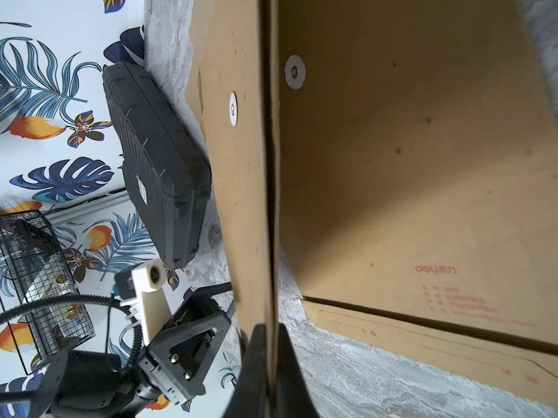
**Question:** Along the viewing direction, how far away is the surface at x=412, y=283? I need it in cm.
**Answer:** approx. 18.4cm

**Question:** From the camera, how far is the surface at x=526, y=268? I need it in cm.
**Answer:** approx. 13.2cm

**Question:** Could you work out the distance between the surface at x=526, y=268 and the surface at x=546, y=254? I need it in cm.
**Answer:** approx. 1.1cm

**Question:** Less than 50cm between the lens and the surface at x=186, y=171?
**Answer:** yes

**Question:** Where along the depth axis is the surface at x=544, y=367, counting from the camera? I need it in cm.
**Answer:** approx. 14.3cm

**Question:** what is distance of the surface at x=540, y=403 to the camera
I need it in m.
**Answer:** approx. 0.151m

